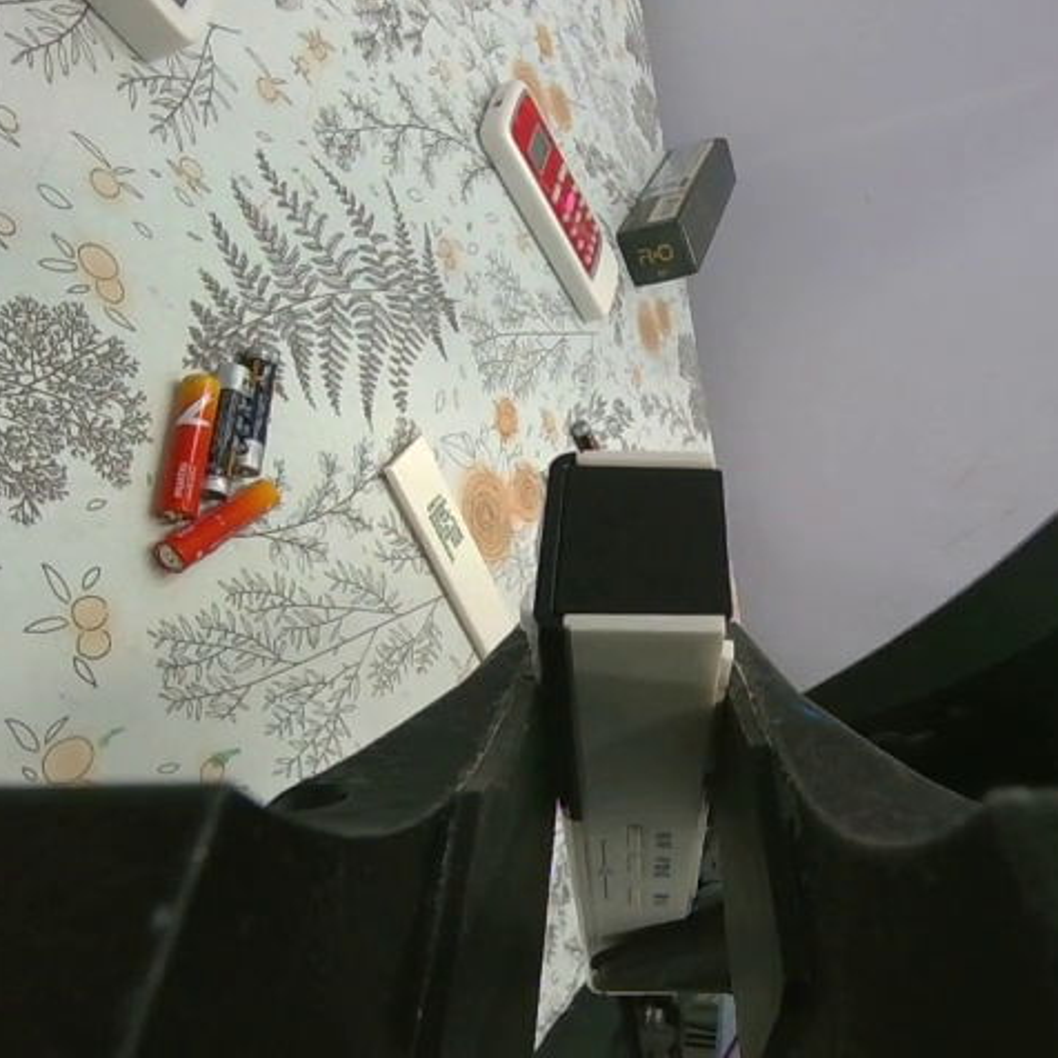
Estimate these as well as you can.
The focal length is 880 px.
Question: How far away does the black box at pixel (665, 236) sit from the point where this was shot?
1) 588 millimetres
2) 920 millimetres
Answer: 1) 588 millimetres

Question: Could you estimate how far the long white remote control at pixel (516, 136) is from the camera?
1) 443 millimetres
2) 270 millimetres
Answer: 1) 443 millimetres

Question: how far away is the black box at pixel (665, 236) from the long white remote control at pixel (516, 136)
1) 166 millimetres
2) 348 millimetres
Answer: 1) 166 millimetres

Question: How big is the long white remote control at pixel (516, 136) along its longest side?
1) 16 millimetres
2) 32 millimetres
3) 133 millimetres
4) 66 millimetres
Answer: 3) 133 millimetres

